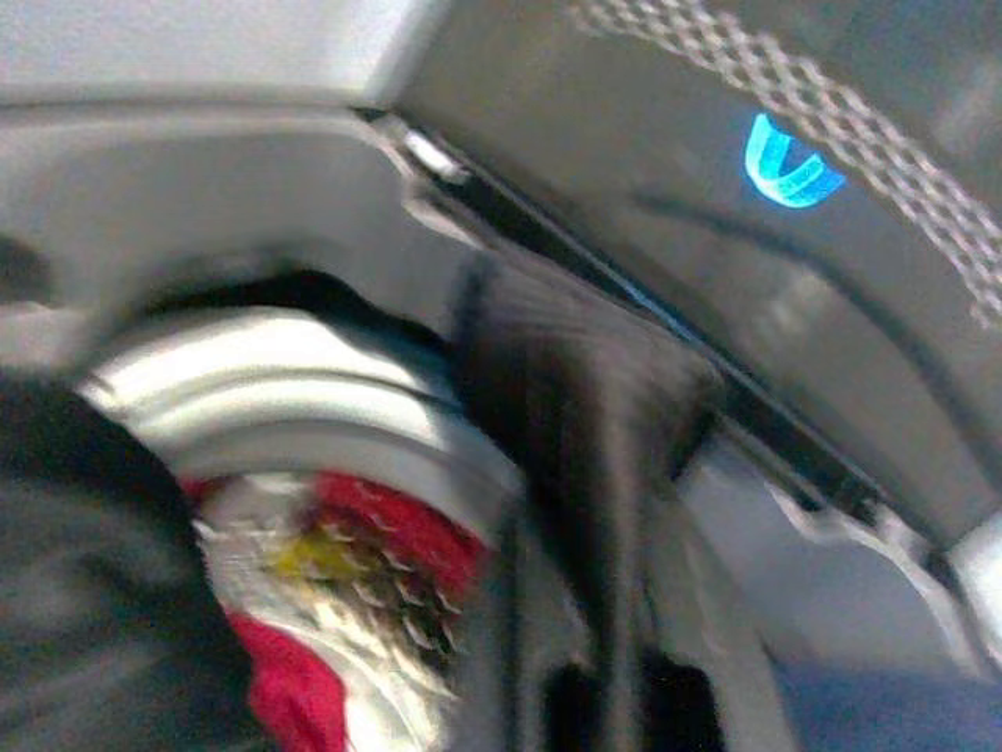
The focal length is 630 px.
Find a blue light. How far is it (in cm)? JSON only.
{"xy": [786, 165], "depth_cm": 32.9}
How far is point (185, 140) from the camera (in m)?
0.250
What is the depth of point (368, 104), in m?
0.363
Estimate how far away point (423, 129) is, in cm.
38.3
